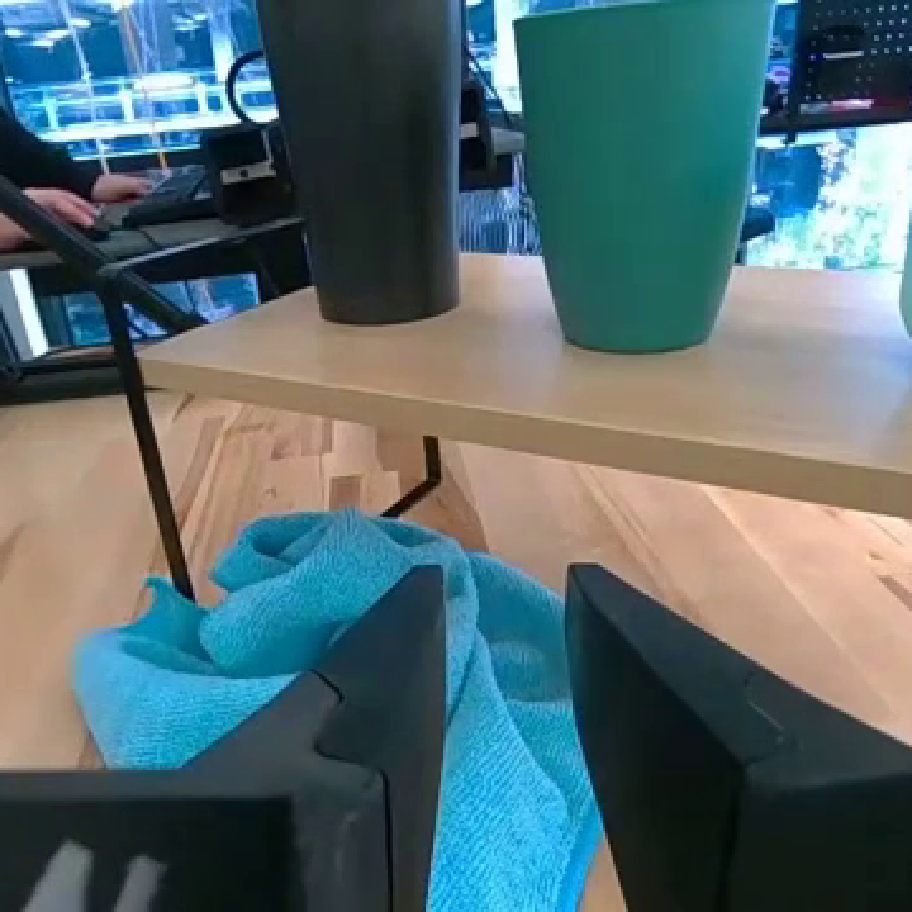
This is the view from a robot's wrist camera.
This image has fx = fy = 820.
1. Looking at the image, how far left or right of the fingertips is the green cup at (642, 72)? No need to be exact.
2 inches right
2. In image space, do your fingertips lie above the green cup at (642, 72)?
no
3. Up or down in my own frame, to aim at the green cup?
up
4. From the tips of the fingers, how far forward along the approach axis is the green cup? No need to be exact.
about 6 inches
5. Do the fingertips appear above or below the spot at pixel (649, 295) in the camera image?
below
